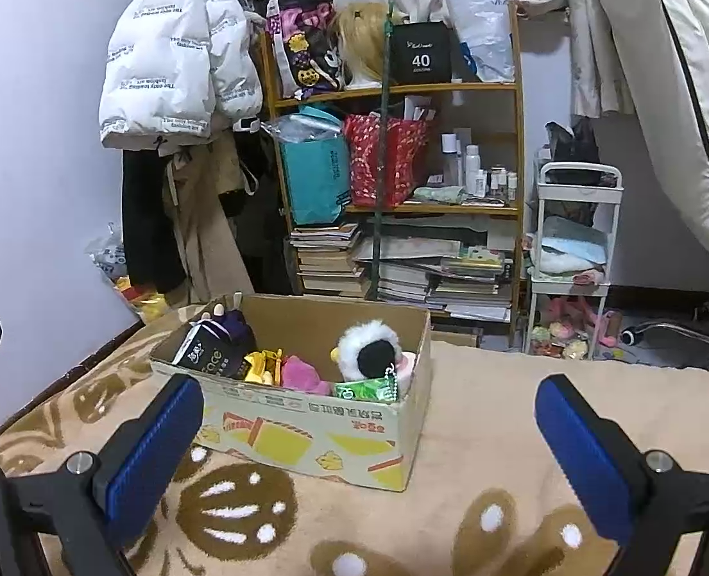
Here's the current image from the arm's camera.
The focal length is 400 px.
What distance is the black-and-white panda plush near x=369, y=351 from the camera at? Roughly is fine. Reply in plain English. Around 357 millimeters.
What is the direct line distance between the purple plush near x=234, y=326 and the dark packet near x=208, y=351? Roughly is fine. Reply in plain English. About 84 millimeters.
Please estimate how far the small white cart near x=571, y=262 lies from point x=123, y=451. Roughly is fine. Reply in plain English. Best guess: 937 millimeters.
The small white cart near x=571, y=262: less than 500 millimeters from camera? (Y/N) N.
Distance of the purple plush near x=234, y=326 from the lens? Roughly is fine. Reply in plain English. Maybe 423 millimeters.
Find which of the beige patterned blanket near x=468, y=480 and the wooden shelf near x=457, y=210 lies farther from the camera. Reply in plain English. The wooden shelf sits farther back.
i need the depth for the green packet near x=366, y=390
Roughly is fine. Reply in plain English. The camera is 335 millimeters from the green packet near x=366, y=390.
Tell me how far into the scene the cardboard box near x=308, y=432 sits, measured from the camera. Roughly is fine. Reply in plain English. 305 millimeters, roughly.
